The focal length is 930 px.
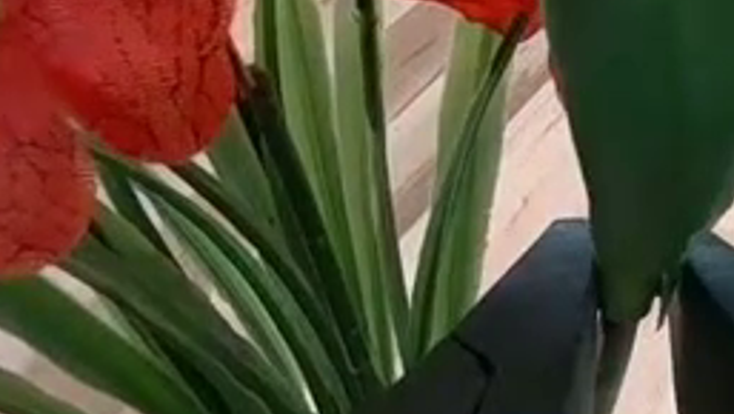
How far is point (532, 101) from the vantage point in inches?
16.48

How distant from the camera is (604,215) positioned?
0.09 m

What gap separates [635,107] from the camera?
0.08 m

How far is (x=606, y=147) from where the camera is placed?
0.268 ft

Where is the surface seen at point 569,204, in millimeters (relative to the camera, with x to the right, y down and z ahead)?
(84, -1, 376)

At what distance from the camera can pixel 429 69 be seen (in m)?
0.44

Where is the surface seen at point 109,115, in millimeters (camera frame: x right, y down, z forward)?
(-19, -7, 75)

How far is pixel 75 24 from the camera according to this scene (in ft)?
0.24

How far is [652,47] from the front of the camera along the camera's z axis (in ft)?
0.25

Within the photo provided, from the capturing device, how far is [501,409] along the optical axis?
6.5 centimetres

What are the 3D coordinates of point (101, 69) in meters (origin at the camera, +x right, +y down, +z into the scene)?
(-0.019, -0.011, 0.074)

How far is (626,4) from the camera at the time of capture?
0.07 metres
